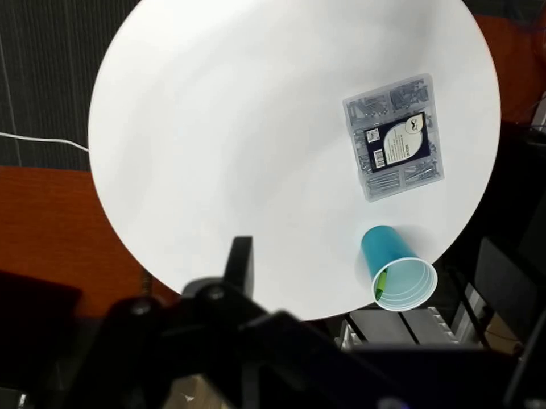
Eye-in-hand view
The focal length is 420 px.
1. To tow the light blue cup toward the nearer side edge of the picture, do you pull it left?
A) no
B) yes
A
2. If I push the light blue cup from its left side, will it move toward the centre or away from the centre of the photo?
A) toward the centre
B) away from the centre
B
